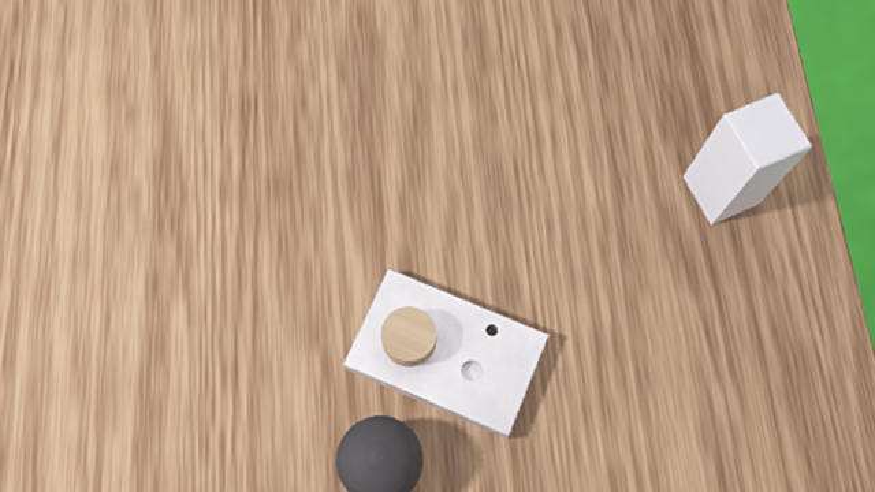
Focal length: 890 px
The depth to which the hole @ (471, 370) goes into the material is 0.4 cm.
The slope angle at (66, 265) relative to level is 0°.
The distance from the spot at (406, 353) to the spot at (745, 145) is 16.6 cm.
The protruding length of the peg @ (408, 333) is 1.3 cm.
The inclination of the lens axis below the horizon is 71°.
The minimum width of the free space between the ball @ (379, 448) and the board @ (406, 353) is 1.5 cm.
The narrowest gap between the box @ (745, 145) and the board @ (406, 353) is 9.8 cm.
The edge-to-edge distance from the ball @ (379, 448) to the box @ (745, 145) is 17.2 cm.
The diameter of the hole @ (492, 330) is 0.6 cm.
